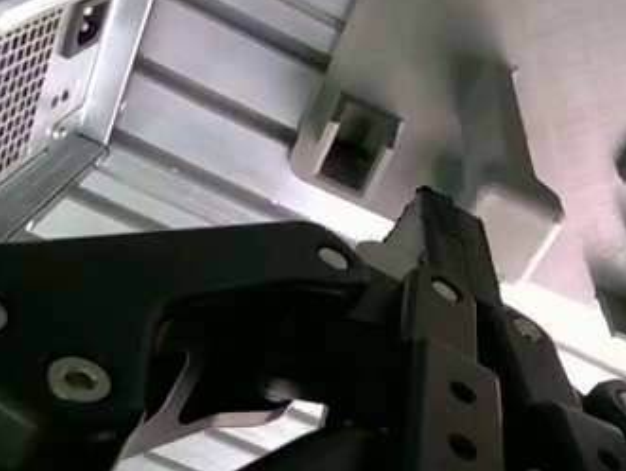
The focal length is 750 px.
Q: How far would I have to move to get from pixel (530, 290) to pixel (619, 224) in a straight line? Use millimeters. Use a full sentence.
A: The segment joining pixel (530, 290) and pixel (619, 224) has a length of 57 mm.
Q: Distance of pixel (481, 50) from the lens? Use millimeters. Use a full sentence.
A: Seen from the camera, pixel (481, 50) lies at a depth of 328 mm.
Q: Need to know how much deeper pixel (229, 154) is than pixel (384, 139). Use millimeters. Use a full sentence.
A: The additional distance from the camera to pixel (229, 154), beyond pixel (384, 139), is 51 mm.
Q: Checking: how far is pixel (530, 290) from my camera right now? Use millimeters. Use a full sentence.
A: The scene depth at pixel (530, 290) is 383 mm.
